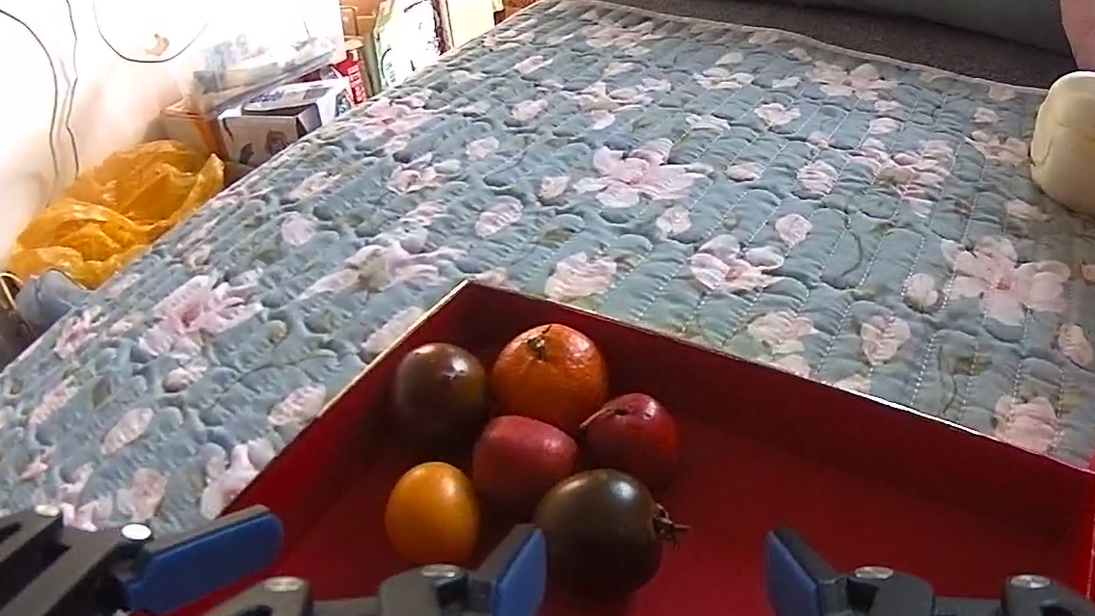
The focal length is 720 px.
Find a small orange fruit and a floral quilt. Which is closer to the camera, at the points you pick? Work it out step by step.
Small orange fruit: at (548, 372), depth ≈ 23.5 cm
Floral quilt: at (833, 216), depth ≈ 35.3 cm
Comparison: 23.5 < 35.3
Closer to the camera: small orange fruit
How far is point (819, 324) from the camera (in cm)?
29.3
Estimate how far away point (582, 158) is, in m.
0.404
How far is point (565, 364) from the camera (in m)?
0.237
